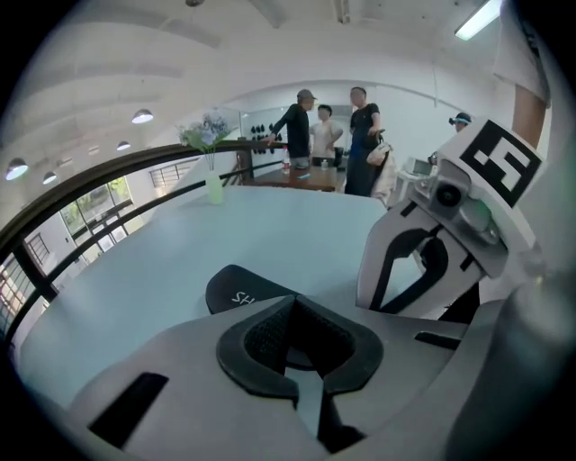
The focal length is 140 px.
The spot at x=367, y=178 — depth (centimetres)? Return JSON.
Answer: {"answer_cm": 97.3}
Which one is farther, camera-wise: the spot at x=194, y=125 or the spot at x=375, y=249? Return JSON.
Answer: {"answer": "spot at x=194, y=125"}
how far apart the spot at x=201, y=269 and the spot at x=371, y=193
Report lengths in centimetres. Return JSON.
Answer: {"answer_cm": 113.6}
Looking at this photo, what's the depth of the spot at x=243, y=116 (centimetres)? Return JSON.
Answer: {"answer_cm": 353.3}
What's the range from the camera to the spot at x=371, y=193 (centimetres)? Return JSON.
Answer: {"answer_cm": 95.6}
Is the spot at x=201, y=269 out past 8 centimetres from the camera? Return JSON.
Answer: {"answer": true}
